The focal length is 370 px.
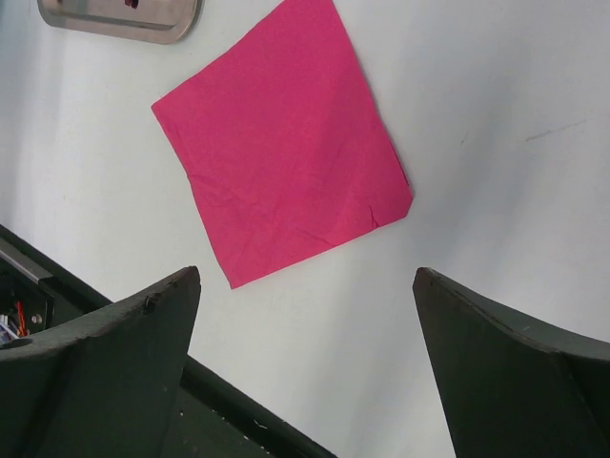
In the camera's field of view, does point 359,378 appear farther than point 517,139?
Yes

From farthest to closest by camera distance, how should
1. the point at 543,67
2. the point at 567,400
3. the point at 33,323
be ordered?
the point at 33,323 > the point at 543,67 > the point at 567,400

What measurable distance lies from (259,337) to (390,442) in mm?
145

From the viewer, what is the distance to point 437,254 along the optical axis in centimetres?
27.0

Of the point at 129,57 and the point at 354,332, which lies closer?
the point at 354,332

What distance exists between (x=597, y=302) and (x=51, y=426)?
0.277 m

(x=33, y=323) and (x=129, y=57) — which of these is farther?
(x=33, y=323)

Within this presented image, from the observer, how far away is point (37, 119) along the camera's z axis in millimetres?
491

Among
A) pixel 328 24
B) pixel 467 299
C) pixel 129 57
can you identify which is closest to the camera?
pixel 467 299

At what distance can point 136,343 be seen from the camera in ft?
0.314

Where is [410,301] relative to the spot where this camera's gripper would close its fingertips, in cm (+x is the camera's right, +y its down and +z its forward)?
(7.8, 3.6, 13.4)

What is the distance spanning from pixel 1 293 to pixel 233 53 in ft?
1.620

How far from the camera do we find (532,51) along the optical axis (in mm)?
229

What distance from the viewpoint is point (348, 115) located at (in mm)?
288

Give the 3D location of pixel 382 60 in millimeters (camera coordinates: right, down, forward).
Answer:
(54, -126, 273)

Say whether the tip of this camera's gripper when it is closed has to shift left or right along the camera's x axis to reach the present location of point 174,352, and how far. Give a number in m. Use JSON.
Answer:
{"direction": "left", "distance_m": 0.043}

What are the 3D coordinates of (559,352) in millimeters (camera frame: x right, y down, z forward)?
(45, 22, 67)

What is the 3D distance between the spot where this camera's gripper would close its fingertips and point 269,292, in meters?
0.203

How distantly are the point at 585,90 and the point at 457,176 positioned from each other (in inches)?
3.40

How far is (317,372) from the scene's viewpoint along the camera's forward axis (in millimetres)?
331

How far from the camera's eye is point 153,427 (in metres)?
0.106

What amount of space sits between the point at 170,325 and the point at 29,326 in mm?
583

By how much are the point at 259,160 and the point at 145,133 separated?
0.154 meters

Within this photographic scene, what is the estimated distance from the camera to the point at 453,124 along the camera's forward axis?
25.6cm

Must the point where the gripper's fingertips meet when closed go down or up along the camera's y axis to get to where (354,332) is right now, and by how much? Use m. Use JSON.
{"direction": "down", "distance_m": 0.067}

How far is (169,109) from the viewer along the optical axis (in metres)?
0.364

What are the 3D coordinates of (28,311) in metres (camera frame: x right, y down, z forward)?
(-0.416, 0.118, 0.545)
